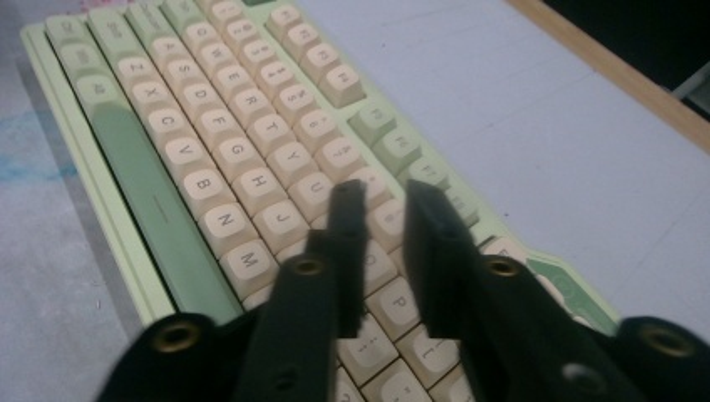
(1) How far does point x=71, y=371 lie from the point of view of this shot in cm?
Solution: 12.7
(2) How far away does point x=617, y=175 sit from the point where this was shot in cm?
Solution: 24.6
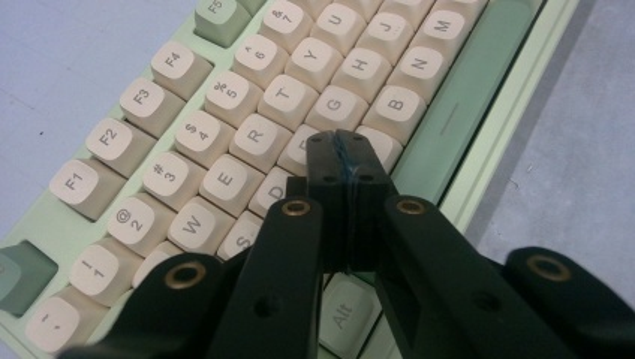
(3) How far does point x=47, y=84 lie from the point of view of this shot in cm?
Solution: 18.8
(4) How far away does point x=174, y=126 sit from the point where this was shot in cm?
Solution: 12.5
